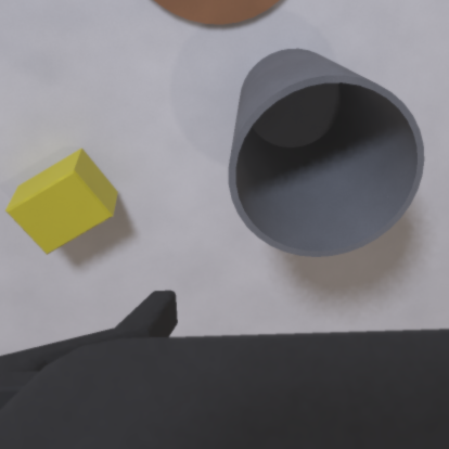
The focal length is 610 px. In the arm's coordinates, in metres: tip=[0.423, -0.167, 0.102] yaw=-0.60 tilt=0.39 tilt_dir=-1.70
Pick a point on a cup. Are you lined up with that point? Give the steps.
Cup: at (321, 155)
Going straight down, the gripper lands at: (250, 87)
Offset right in the image ≈ 0.034 m
Offset up in the image ≈ -0.037 m
Image right, in the arm's axes = (cos(yaw), sin(yaw)) = (cos(-0.60), sin(-0.60)) = (0.825, -0.565)
Image up, in the arm's axes = (-sin(yaw), cos(yaw)) = (0.565, 0.825)
Move = offset right * image right + offset up * image up = 0.034 * (0.825, -0.565) + (-0.037) * (0.565, 0.825) = (0.007, -0.050) m
Target = tip + move = (0.423, -0.167) + (0.007, -0.050) = (0.430, -0.217) m
Distance to move = sqrt(0.007^2 + (-0.050)^2) = 0.050 m
Lined up (within 0.02 m)? 0.050 >= 0.02, so no
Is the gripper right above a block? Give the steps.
Block: at (63, 202)
Going straight down, the gripper lands at: (250, 87)
Offset right in the image ≈ -0.100 m
Offset up in the image ≈ -0.042 m
Image right, in the arm's axes = (cos(yaw), sin(yaw)) = (cos(-0.60), sin(-0.60)) = (0.825, -0.565)
Image up, in the arm's axes = (-sin(yaw), cos(yaw)) = (0.565, 0.825)
Move = offset right * image right + offset up * image up = -0.100 * (0.825, -0.565) + (-0.042) * (0.565, 0.825) = (-0.106, 0.022) m
Target = tip + move = (0.423, -0.167) + (-0.106, 0.022) = (0.317, -0.145) m
Distance to move = sqrt((-0.106)^2 + 0.022^2) = 0.108 m
Lined up (within 0.02 m)? 0.108 >= 0.02, so no
